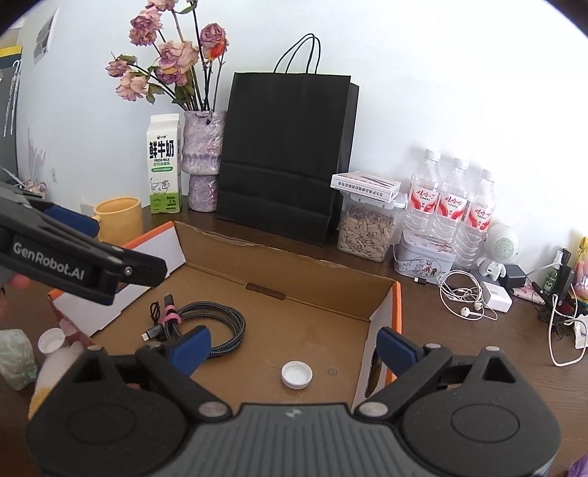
(1) If a text caption were centered exactly between the lid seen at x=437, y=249 and the small cap seen at x=297, y=373, on which side of the caption would the lid be: right or left?
Solution: Right
(2) First claim: the lid is not nearer the camera than the small cap seen at x=297, y=373. Second claim: the small cap seen at x=297, y=373 is not nearer the camera than the lid. Which is accurate, the first claim or the second claim?
Solution: The first claim
(3) If two balls were rolled at equal speed straight from the camera, one to the small cap seen at x=297, y=373 and one to the lid, which object would be hit first, the lid or the small cap seen at x=297, y=373?
Solution: The small cap
(4) If you average the pixel positions of the small cap seen at x=297, y=373 and the lid, is the result to the right or left of the small cap seen at x=297, y=373?
Solution: Right
